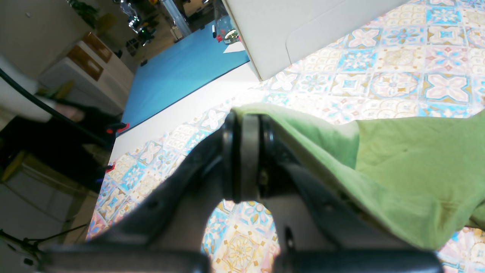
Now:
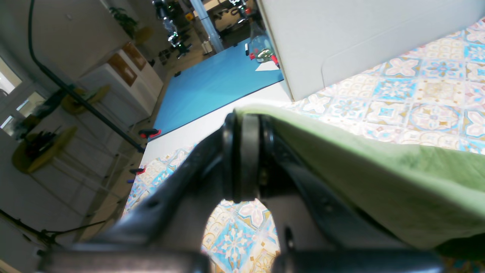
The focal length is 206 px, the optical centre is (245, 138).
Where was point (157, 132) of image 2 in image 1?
[125, 125]
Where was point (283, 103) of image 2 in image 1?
[252, 84]
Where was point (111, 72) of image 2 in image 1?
[73, 67]
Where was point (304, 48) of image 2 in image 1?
[265, 23]
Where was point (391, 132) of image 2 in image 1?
[354, 103]
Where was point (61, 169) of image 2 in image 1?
[31, 175]
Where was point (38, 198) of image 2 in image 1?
[9, 209]
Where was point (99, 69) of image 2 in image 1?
[58, 64]
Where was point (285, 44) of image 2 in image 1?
[245, 20]
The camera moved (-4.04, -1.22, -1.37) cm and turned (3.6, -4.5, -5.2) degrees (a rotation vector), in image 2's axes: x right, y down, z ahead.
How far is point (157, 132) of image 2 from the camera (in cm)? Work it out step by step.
In image 1: (125, 125)
Lens distortion: small
Corrected for the turn = (125, 125) rotated by (-3.6, 4.5, 5.2) degrees = (147, 129)
Disparity in x = 147 − 157 = -10 px
Pixels from centre = 147 − 245 = -98 px
Depth = (focal length × move right − pixels from centre × move ahead) / disparity = (206 × (-4.04) − (-98) × (-1.37)) / (-10) = (-832.24 − 134.26) / (-10) = -966.5 / (-10) = 96.7 cm
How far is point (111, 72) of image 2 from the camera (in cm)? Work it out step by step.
In image 1: (73, 67)
Lens distortion: small
Corrected for the turn = (73, 67) rotated by (-3.6, 4.5, 5.2) degrees = (108, 71)
Disparity in x = 108 − 111 = -3 px, too small to triangulate
Depth ≈ 275.9 cm
